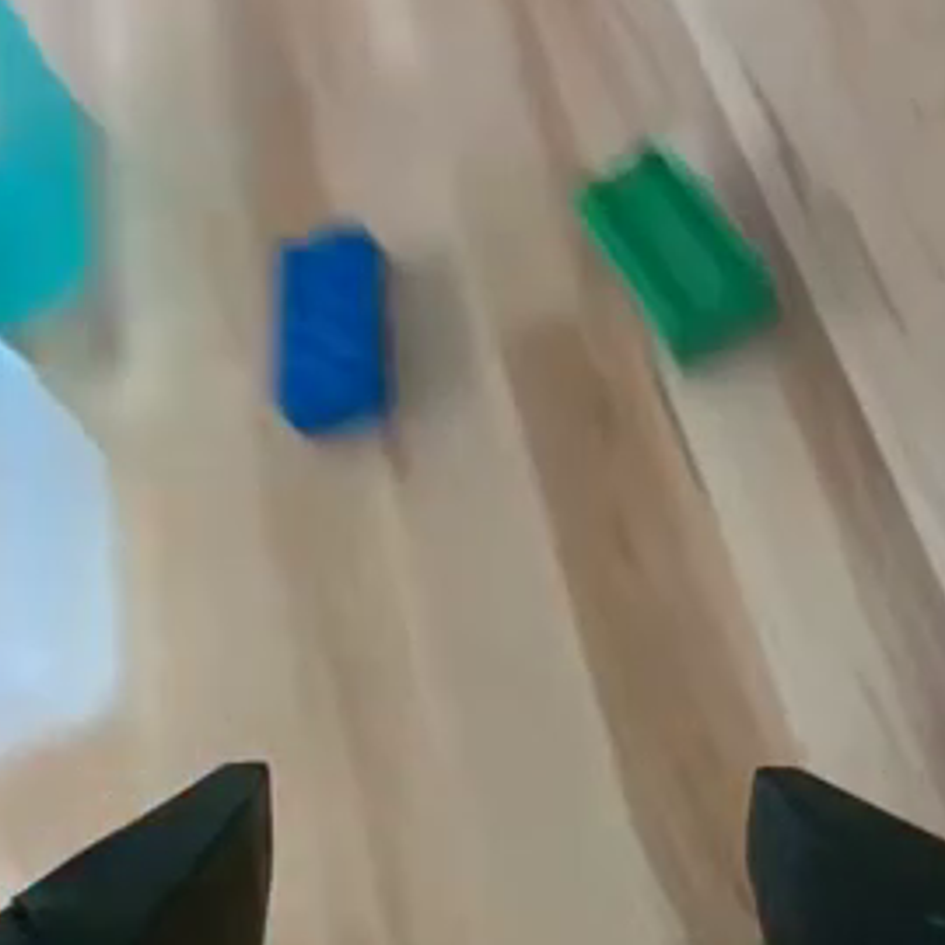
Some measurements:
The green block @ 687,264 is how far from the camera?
It's 0.304 m away.
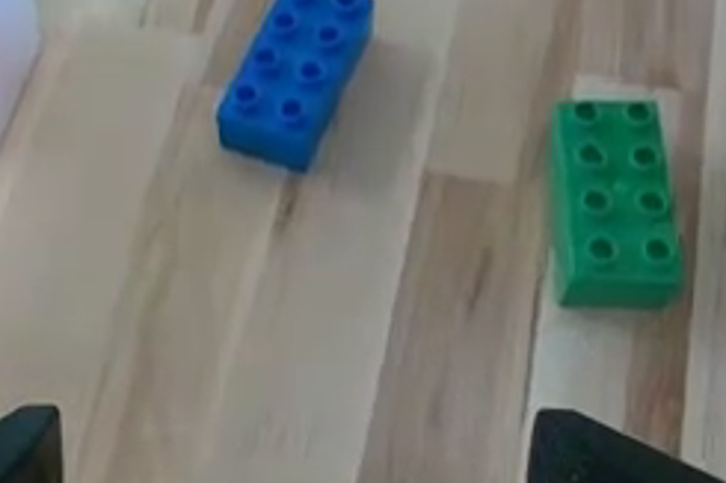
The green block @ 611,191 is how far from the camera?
It's 0.285 m away.
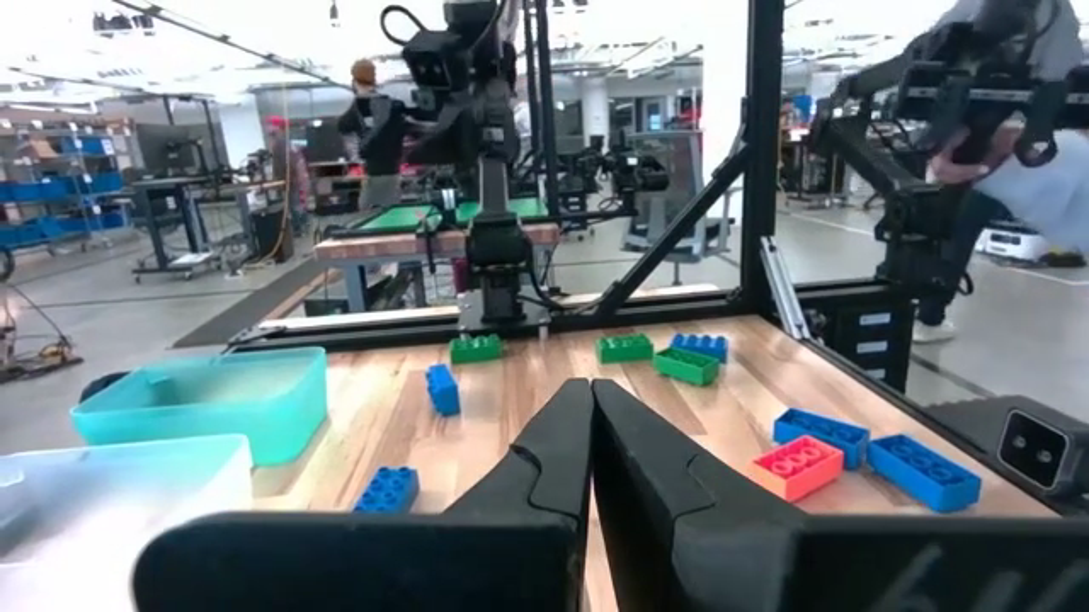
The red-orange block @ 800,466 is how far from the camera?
It's 0.386 m away.
